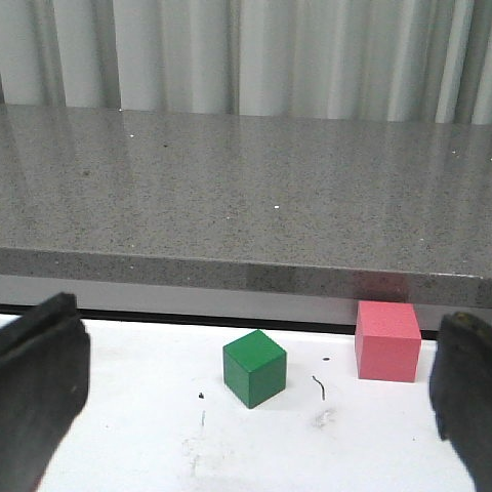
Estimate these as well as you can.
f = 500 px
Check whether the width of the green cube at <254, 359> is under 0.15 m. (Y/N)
Y
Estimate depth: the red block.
0.519 m
